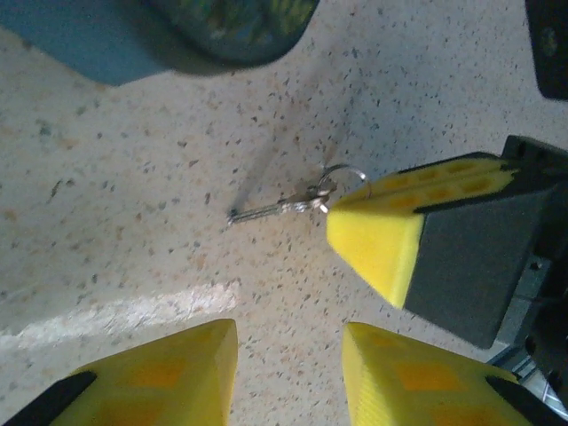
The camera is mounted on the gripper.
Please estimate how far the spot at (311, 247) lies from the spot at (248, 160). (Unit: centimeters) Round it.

6

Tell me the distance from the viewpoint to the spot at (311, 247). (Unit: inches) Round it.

7

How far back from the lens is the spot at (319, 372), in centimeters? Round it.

20

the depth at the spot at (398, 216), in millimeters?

110

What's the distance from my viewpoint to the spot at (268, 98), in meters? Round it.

0.14

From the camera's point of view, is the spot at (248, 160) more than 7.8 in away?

nope

